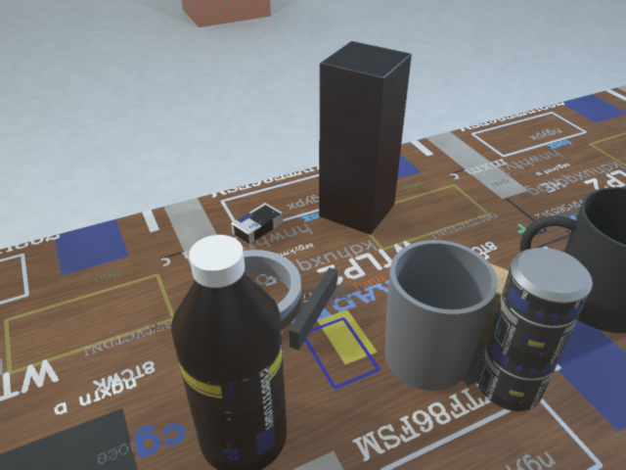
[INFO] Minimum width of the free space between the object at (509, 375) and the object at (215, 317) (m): 0.161
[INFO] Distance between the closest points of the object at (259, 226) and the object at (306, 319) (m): 0.103
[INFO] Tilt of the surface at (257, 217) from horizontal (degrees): 0
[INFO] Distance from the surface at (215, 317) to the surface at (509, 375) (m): 0.235
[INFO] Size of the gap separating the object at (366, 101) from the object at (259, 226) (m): 0.042
